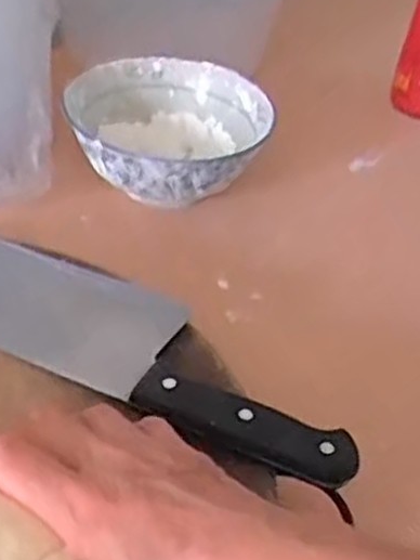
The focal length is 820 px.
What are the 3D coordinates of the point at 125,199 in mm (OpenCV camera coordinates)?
(-61, -56, 598)

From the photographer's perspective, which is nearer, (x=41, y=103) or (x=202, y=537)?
(x=202, y=537)

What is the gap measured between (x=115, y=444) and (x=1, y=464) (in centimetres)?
4.7

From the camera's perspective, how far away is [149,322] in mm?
446

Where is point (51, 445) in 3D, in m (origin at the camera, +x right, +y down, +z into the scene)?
(-0.063, 0.065, 0.316)

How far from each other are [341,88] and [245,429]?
802 mm

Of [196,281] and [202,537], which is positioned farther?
[196,281]

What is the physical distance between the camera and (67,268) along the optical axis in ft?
1.56

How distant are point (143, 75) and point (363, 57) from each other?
0.49 m

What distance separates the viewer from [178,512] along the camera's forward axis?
0.950ft

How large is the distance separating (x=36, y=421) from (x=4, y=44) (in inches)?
12.95

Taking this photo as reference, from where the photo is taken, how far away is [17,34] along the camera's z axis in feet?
1.89

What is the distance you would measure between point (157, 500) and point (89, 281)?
7.87 inches

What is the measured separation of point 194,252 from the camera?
1.859 ft

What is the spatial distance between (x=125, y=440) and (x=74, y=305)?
14.3 cm

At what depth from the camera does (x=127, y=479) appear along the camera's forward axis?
301 millimetres

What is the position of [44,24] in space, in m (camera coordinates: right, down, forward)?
(-0.116, -0.177, 0.602)

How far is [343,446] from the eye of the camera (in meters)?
0.38

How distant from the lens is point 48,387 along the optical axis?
403 millimetres

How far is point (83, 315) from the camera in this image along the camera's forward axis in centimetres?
44.9
